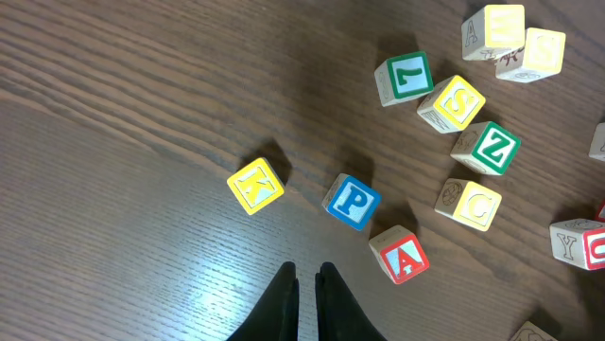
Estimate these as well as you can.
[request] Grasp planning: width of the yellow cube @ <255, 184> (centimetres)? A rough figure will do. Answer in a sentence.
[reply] Measured across, the yellow cube @ <255, 184> comes to 3 centimetres.
